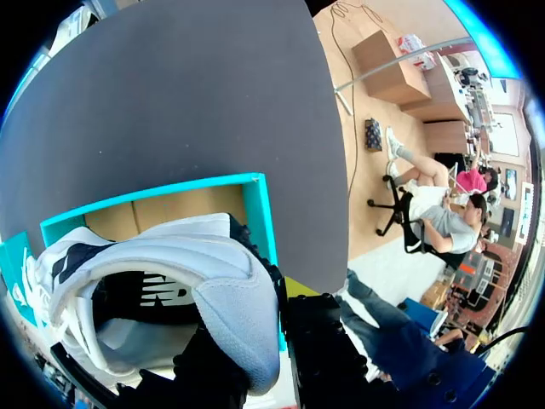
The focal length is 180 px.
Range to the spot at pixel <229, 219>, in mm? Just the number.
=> 129
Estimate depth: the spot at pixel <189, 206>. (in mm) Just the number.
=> 295
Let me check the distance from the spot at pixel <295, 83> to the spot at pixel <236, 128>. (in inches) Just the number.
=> 7
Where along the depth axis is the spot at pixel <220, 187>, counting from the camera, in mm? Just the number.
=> 307
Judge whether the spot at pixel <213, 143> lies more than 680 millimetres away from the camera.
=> no
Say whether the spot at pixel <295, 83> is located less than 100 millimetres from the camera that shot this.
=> no
